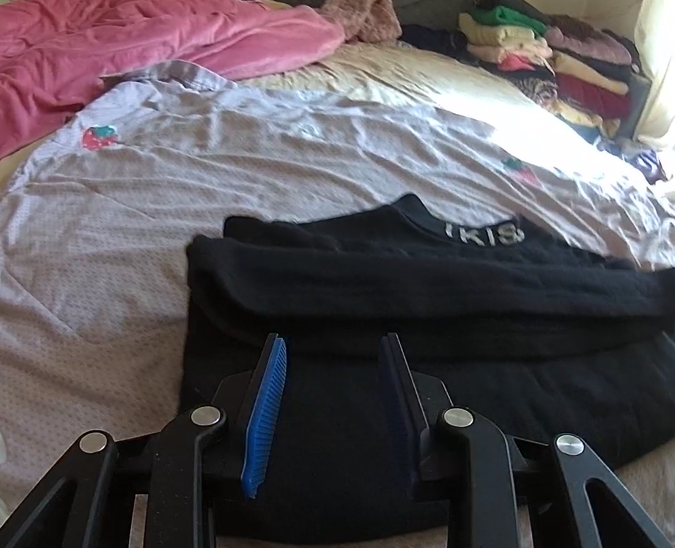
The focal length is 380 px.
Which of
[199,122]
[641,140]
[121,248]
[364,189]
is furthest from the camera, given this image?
[641,140]

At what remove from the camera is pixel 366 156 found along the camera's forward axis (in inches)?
15.98

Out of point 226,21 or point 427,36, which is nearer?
point 226,21

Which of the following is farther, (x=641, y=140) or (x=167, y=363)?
(x=641, y=140)

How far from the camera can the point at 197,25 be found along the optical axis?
0.62m

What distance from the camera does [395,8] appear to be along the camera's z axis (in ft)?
5.17

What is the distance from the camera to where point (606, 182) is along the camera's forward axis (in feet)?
1.81

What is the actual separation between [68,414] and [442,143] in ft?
1.61

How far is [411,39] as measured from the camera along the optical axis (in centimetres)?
156.5

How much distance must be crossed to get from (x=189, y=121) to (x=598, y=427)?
1.679 ft

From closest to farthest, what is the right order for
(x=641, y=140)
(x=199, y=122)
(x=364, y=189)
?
(x=364, y=189)
(x=199, y=122)
(x=641, y=140)

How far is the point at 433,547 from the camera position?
0.14 m

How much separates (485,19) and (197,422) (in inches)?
81.59

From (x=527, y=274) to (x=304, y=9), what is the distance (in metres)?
1.10

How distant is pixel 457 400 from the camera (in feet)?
0.59

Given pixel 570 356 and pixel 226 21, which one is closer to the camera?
pixel 570 356

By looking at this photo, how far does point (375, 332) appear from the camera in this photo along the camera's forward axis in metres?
0.20

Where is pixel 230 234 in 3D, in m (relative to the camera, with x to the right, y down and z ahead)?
(-0.073, -0.026, 0.248)

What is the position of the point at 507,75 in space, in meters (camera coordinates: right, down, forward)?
(0.787, -0.897, 1.424)

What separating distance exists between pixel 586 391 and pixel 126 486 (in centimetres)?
24.0

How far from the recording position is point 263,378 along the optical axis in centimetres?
9.4

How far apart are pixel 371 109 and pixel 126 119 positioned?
371mm

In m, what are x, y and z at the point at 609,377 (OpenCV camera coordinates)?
(0.183, 0.072, 0.198)
